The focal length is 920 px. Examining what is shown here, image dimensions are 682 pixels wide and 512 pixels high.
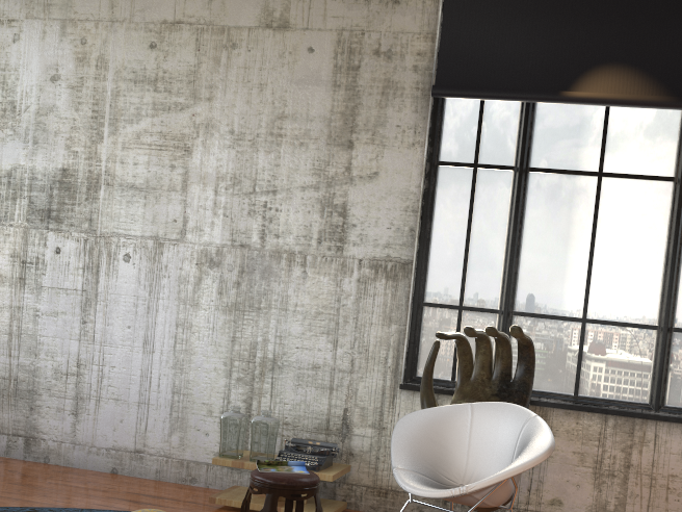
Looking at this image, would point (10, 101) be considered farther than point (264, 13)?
Yes

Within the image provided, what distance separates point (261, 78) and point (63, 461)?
338cm

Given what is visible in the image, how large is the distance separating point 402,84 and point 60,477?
387 centimetres

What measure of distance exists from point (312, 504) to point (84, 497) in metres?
1.57

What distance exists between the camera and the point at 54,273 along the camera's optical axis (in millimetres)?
7486

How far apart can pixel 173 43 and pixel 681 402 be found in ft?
15.2

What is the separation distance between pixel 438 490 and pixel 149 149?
12.7 ft

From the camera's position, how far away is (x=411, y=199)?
266 inches

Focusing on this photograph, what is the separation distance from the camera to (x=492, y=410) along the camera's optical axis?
211 inches

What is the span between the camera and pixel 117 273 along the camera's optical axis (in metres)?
7.34

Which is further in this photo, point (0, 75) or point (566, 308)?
point (0, 75)

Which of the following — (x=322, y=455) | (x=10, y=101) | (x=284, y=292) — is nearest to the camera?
(x=322, y=455)

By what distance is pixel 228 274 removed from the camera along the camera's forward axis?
709cm

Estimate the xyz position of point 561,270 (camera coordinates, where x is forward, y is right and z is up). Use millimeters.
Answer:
(6518, 1576, -98)

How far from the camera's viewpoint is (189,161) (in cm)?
724

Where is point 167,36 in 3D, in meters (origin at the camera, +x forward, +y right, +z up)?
(7.36, -1.32, 1.67)

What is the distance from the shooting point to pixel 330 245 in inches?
271

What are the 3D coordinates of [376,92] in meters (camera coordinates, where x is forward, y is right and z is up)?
(6.88, 0.27, 1.19)

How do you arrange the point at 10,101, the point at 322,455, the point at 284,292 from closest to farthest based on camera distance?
the point at 322,455, the point at 284,292, the point at 10,101

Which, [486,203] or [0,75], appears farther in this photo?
[0,75]

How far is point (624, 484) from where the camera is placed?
6186 millimetres

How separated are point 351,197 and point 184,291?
1498 millimetres

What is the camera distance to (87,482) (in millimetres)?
6843
